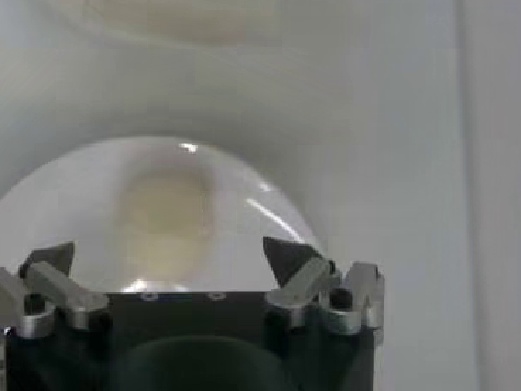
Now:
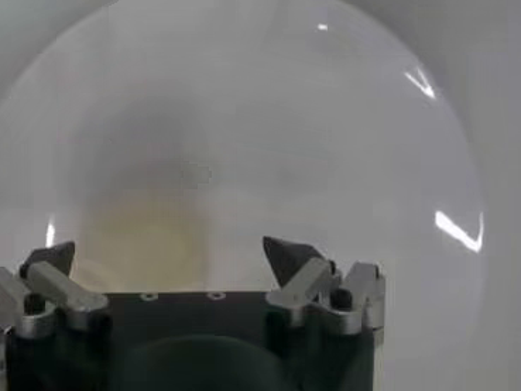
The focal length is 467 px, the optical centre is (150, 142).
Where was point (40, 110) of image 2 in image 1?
[0, 232]
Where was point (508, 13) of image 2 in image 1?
[337, 154]
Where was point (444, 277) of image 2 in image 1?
hidden
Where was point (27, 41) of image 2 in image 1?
out of view
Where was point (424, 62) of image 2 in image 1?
[278, 191]
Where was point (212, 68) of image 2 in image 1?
[124, 199]
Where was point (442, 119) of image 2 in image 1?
[293, 231]
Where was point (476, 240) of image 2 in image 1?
hidden
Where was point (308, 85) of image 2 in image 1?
[194, 210]
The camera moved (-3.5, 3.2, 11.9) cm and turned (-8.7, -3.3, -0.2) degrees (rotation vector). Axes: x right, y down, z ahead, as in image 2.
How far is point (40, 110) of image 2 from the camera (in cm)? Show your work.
Match in image 1: (0, 232)
Lens distortion: small
With the camera's turn undone = (0, 232) rotated by (8.7, 3.3, 0.2) degrees = (31, 159)
Shift in y = 159 - 110 = 49 px
Pixels from centre = 159 - 142 = 17 px
Depth = (focal length * move down - pixels from centre * move ahead) / shift = (467 * 3.2 - 17 * 11.9) / 49 = (1494.4 - 202.3) / 49 = 1292.1 / 49 = 26.4 cm
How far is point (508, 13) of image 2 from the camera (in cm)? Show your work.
Match in image 1: (337, 154)
Lens distortion: too large to triangulate
Estimated depth ~ 30.2 cm
